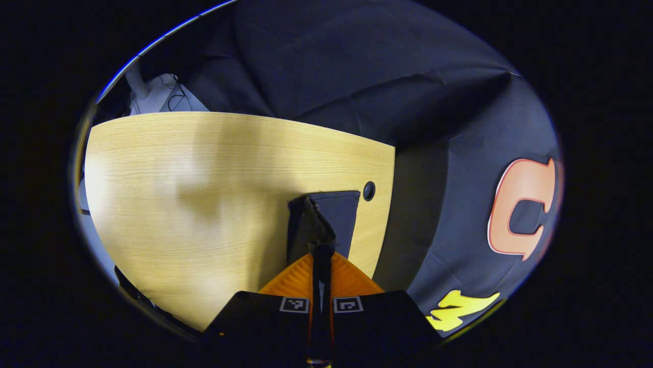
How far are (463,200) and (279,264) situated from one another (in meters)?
0.45

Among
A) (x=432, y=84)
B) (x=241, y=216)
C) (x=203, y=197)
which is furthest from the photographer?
(x=432, y=84)

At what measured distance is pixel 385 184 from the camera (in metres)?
0.47

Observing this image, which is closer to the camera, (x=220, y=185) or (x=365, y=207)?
(x=220, y=185)

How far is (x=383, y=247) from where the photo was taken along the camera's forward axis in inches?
20.64

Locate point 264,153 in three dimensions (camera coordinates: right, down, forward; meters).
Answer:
(-0.091, -0.055, 0.225)

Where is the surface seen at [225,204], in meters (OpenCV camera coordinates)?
(-0.140, 0.028, 0.197)

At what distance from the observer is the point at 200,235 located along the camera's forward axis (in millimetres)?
174

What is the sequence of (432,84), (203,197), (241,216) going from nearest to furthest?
(203,197) → (241,216) → (432,84)

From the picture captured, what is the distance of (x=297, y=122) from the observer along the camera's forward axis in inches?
9.90

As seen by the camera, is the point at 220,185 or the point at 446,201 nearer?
the point at 220,185

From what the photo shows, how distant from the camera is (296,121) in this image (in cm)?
25.0

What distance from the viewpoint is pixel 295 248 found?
258mm

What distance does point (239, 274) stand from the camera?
0.21 m

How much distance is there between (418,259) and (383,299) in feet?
1.51

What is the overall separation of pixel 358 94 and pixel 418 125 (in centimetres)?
23.6

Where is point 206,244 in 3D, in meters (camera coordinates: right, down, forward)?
(-0.175, 0.096, 0.180)

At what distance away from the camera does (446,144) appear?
12.71 inches

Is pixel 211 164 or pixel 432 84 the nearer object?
pixel 211 164

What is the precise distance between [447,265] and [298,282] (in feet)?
1.56

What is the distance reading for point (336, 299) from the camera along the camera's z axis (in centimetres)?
6.5

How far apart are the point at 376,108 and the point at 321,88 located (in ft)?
0.68

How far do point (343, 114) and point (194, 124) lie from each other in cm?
53.8
